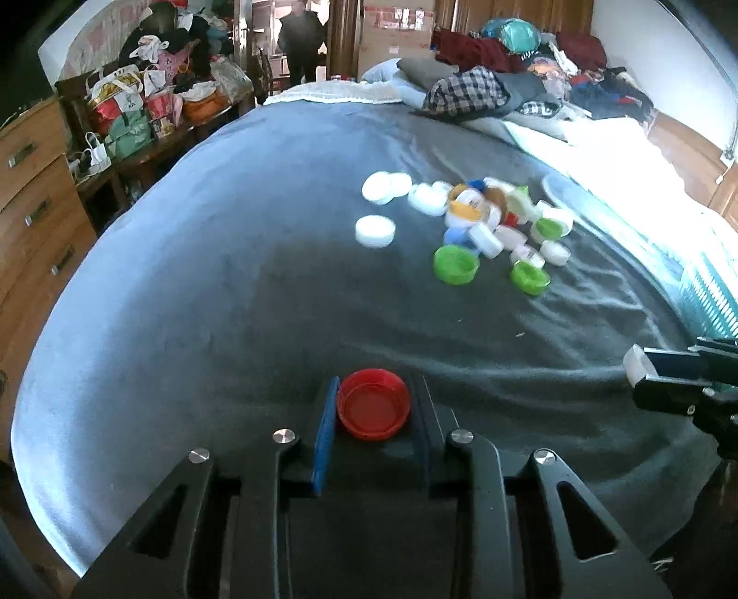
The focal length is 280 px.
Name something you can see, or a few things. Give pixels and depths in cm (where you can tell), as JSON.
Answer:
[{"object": "low table", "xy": [184, 133], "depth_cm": 85.7}, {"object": "wide bed", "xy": [194, 286], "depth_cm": 16.4}, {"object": "cap", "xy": [372, 402], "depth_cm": 11.6}, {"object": "cardboard box", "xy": [396, 30]}]

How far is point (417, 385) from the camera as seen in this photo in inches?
4.27

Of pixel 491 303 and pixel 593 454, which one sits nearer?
pixel 593 454

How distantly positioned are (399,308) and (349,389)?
0.214 feet

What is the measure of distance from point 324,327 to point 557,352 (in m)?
0.145

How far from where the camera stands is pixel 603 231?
320 millimetres

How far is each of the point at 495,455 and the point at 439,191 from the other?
0.241 metres

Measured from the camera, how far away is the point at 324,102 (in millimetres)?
631

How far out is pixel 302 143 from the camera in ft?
1.171

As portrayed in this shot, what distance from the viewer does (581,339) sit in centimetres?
16.2

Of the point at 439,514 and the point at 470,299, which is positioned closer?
the point at 439,514

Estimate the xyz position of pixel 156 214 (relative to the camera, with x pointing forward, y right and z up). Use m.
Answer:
(0.224, -0.225, 0.102)

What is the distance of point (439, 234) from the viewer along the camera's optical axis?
0.737 feet

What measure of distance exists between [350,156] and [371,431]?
334mm

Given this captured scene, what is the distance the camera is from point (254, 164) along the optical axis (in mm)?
300

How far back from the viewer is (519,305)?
0.178 metres

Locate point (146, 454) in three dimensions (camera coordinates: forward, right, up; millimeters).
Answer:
(90, -106, -68)

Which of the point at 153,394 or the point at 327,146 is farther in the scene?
the point at 327,146
